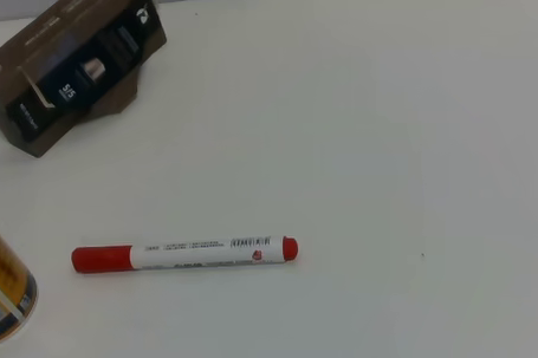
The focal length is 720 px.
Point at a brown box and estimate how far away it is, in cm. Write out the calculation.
Pixel: (73, 58)
Edge pixels: (0, 128), (153, 2)
Apparent size = sqrt((153 - 0)^2 + (128 - 2)^2) = 198 px
Real size: about 15.5 cm
Distance = focal length * real size / apparent size = 720 * 15.5 / 198 = 56.4 cm
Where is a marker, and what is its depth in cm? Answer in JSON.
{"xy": [185, 253], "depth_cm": 45.5}
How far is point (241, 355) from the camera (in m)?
0.42
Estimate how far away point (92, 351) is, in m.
0.43
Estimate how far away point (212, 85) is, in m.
0.57
